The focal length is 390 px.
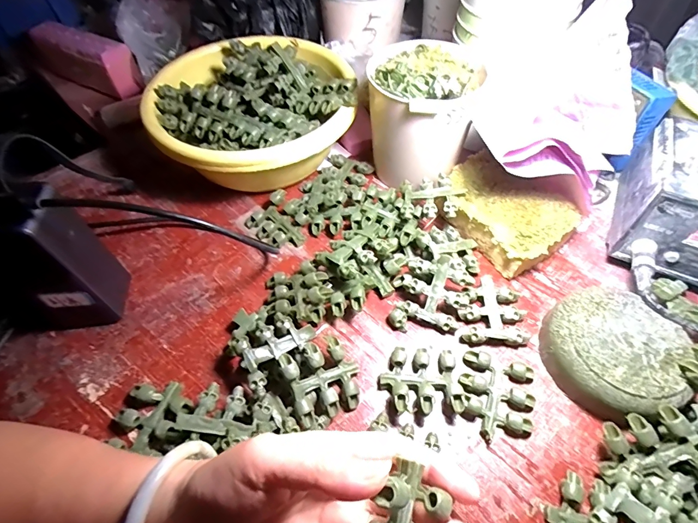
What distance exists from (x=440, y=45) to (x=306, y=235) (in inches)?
9.30

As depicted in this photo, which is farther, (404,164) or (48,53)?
(48,53)

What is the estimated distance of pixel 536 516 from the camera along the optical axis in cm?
26.1

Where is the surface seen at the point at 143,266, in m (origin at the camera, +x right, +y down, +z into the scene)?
(-0.208, 0.005, 0.391)

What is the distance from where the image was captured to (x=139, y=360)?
332mm

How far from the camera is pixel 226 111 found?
405 millimetres

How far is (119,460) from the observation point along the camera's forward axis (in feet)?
0.751

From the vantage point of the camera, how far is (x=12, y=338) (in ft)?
1.117

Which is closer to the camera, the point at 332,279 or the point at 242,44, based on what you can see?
the point at 332,279

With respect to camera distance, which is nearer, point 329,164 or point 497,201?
point 497,201

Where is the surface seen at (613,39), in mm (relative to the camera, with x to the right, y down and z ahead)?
(219, -184, 319)

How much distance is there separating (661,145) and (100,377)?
0.539 m

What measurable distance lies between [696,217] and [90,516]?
0.466 m

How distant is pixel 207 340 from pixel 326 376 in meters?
0.115

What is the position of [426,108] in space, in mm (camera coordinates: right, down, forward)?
(69, -137, 344)

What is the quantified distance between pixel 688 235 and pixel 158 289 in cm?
47.7

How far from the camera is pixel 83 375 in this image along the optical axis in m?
0.324

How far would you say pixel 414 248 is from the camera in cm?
39.4

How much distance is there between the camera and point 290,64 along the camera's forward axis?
1.353ft

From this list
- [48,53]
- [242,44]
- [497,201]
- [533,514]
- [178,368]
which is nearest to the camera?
[533,514]

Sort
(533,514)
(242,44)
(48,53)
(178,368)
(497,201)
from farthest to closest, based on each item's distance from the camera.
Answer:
(48,53), (242,44), (497,201), (178,368), (533,514)

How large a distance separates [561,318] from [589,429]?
0.084m

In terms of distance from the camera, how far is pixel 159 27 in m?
0.582
